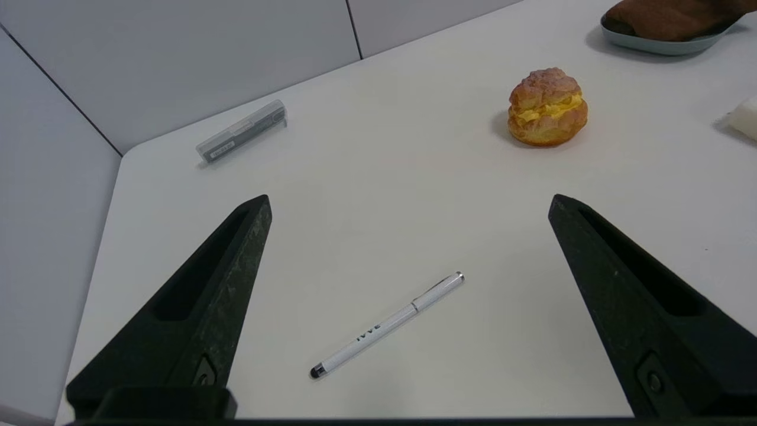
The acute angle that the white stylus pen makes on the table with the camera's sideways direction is 30 degrees.
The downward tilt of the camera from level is 46 degrees.
